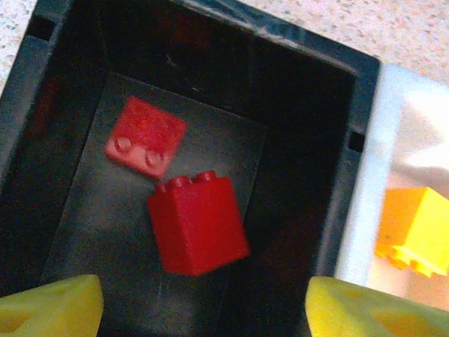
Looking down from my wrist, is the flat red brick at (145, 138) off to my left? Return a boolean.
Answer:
true
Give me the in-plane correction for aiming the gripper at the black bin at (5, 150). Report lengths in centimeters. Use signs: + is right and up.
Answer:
-5.8, 4.1
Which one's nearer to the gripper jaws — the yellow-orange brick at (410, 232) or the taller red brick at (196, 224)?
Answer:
taller red brick
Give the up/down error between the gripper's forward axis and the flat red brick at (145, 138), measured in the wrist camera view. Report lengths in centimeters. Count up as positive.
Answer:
2.2
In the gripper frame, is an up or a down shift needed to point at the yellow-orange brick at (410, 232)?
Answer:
down
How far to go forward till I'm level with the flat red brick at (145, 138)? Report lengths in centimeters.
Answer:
7.7
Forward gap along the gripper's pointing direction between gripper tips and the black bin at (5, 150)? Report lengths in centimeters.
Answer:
1.3
